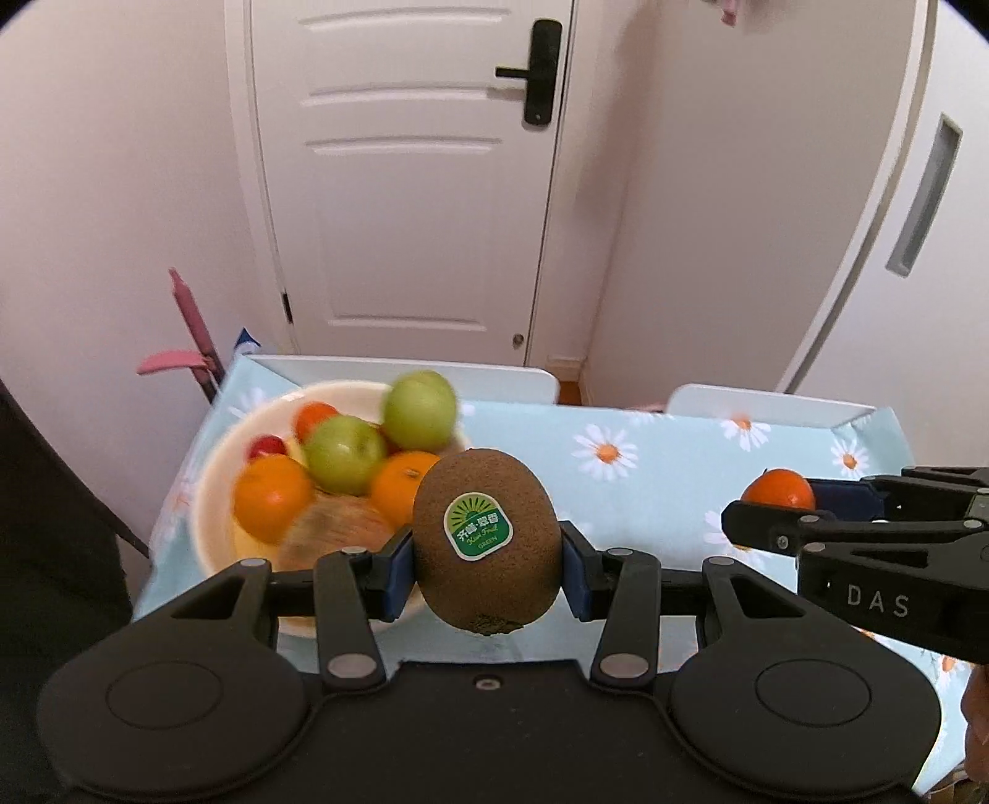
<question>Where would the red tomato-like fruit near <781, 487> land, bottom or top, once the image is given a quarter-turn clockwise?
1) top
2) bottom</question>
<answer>2) bottom</answer>
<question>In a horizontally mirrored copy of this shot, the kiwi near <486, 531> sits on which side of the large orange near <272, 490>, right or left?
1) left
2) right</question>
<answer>1) left</answer>
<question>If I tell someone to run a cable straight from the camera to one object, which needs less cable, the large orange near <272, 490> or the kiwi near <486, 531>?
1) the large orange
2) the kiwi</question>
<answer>2) the kiwi</answer>
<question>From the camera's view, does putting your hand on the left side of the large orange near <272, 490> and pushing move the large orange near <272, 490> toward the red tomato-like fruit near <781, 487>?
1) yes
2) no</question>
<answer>1) yes</answer>
